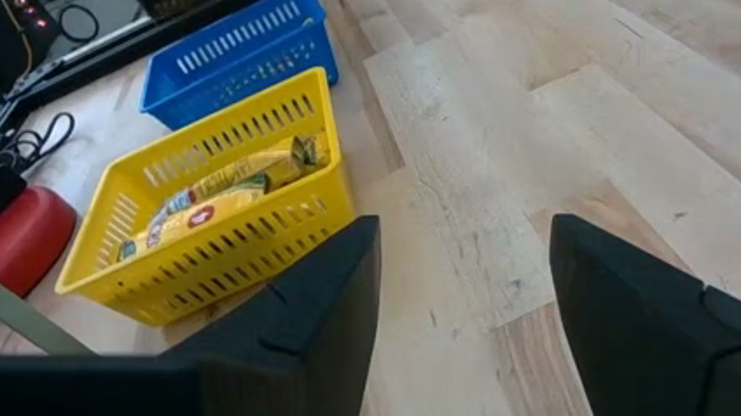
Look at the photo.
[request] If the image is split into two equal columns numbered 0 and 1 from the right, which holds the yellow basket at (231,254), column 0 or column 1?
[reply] column 1
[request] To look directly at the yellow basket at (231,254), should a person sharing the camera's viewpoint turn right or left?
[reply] left
